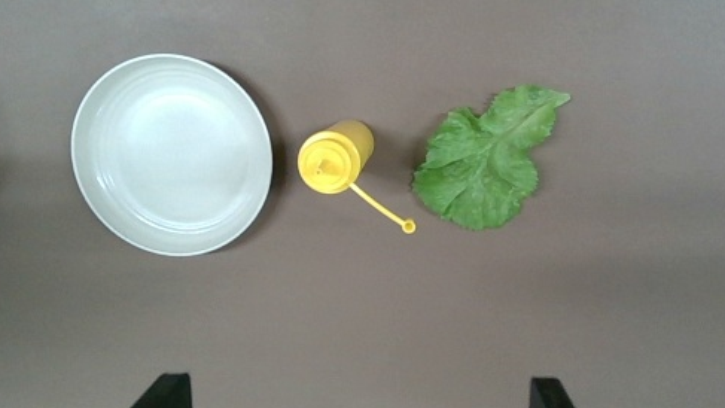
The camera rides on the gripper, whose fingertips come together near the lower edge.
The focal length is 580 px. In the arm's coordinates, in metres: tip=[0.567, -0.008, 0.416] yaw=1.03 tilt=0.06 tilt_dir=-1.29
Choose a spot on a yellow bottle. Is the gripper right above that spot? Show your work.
Yellow bottle: at (332, 157)
Going straight down, the gripper lands at: (407, 172)
Offset right in the image ≈ -0.051 m
Offset up in the image ≈ 0.033 m
Image right, in the arm's axes = (cos(yaw), sin(yaw)) = (cos(1.03), sin(1.03)) = (0.515, 0.857)
Image up, in the arm's axes = (-sin(yaw), cos(yaw)) = (-0.857, 0.515)
Move = offset right * image right + offset up * image up = -0.051 * (0.515, 0.857) + 0.033 * (-0.857, 0.515) = (-0.055, -0.027) m
Target = tip + move = (0.567, -0.008) + (-0.055, -0.027) = (0.512, -0.035) m
Length of the move = sqrt((-0.055)^2 + (-0.027)^2) = 0.061 m
Lined up (within 0.02 m)? 0.061 >= 0.02, so no
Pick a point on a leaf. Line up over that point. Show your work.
Leaf: at (475, 179)
Going straight down, the gripper lands at: (407, 172)
Offset right in the image ≈ 0.067 m
Offset up in the image ≈ -0.007 m
Image right, in the arm's axes = (cos(yaw), sin(yaw)) = (cos(1.03), sin(1.03)) = (0.515, 0.857)
Image up, in the arm's axes = (-sin(yaw), cos(yaw)) = (-0.857, 0.515)
Move = offset right * image right + offset up * image up = 0.067 * (0.515, 0.857) + (-0.007) * (-0.857, 0.515) = (0.041, 0.054) m
Target = tip + move = (0.567, -0.008) + (0.041, 0.054) = (0.608, 0.046) m
Length of the move = sqrt(0.041^2 + 0.054^2) = 0.068 m
Lined up before the move (within 0.02 m)? 0.068 >= 0.02, so no
